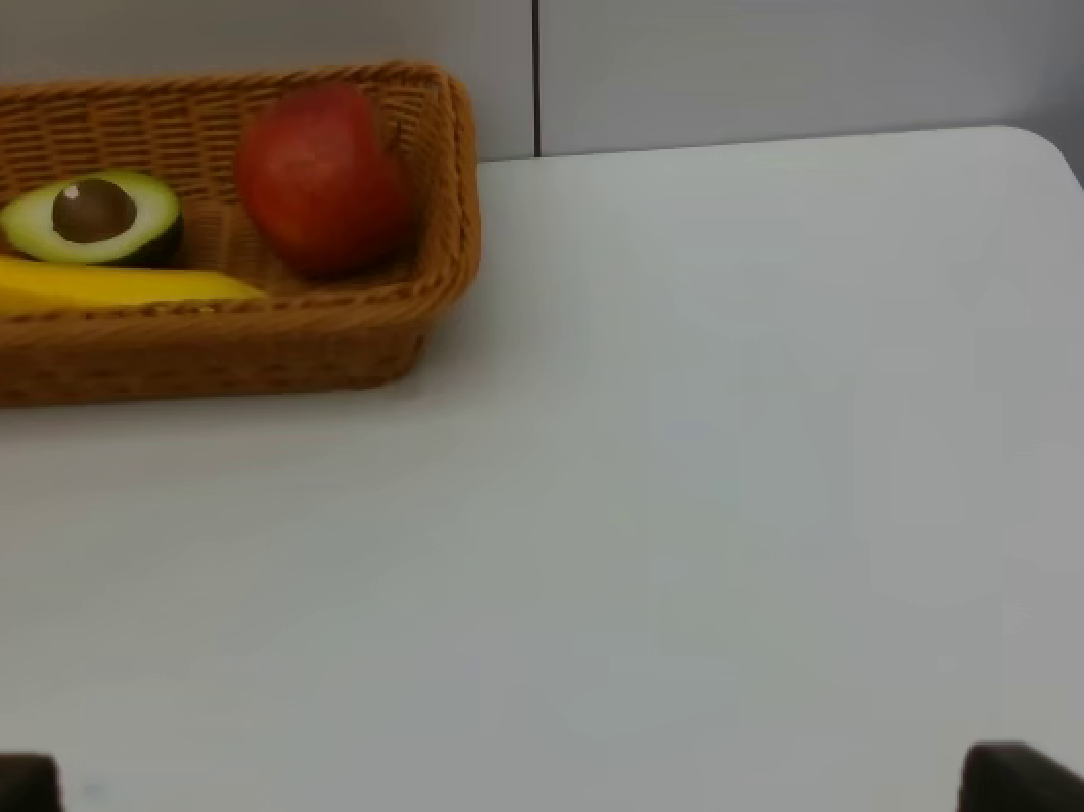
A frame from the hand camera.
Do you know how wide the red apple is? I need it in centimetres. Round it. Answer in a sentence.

I'd estimate 7 centimeters.

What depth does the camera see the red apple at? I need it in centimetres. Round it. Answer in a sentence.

I'd say 53 centimeters.

